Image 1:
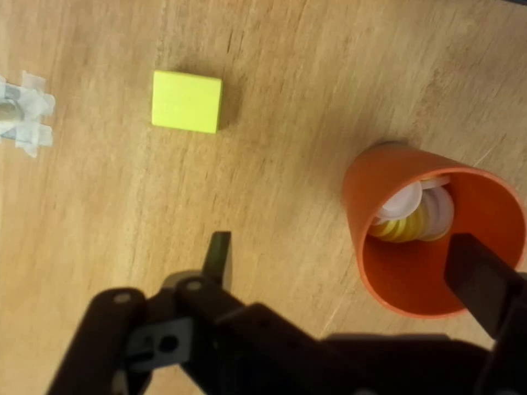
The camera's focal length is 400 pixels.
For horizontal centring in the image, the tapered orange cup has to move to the left.
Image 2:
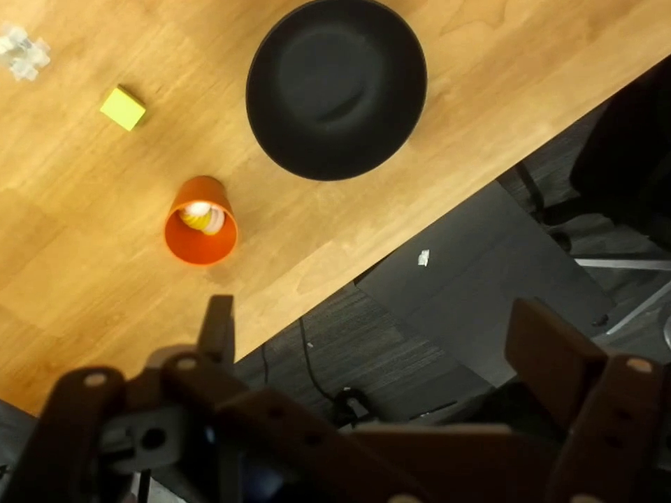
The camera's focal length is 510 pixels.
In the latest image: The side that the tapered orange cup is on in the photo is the left.
